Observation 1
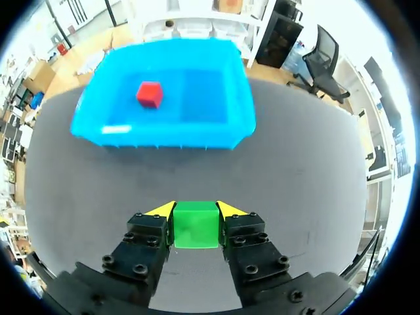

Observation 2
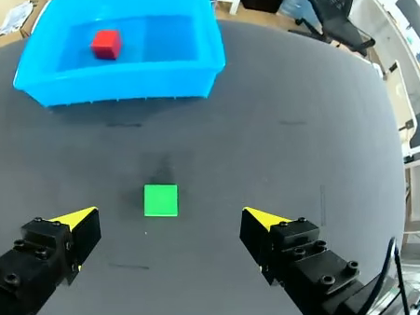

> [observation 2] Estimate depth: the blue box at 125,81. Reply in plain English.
Looking through the camera, the blue box at 125,81 is about 0.166 meters away.
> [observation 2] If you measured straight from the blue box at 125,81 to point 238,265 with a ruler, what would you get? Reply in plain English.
A straight line from the blue box at 125,81 to point 238,265 would be 0.229 meters long.
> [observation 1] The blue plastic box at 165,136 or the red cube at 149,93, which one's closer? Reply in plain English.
Of the two, the red cube at 149,93 and the blue plastic box at 165,136, the one nearest the camera is the blue plastic box.
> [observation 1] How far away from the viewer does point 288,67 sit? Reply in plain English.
The z-distance from the camera to point 288,67 is 1.199 meters.
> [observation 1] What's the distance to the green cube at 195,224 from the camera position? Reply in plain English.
The green cube at 195,224 appears at a camera distance of 0.088 meters.
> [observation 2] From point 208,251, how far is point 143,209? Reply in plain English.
Measured point to point, point 208,251 and point 143,209 are 0.083 meters apart.
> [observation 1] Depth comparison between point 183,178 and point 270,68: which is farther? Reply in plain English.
Of point 183,178 and point 270,68, the camera is farther from point 270,68.
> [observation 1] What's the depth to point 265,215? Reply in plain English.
Point 265,215 lies at roughly 0.172 meters from the camera.
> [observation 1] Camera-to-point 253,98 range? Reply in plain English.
In camera coordinates, point 253,98 has a depth of 0.221 meters.
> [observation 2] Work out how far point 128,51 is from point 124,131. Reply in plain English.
The straight-line distance between point 128,51 and point 124,131 is 0.113 meters.
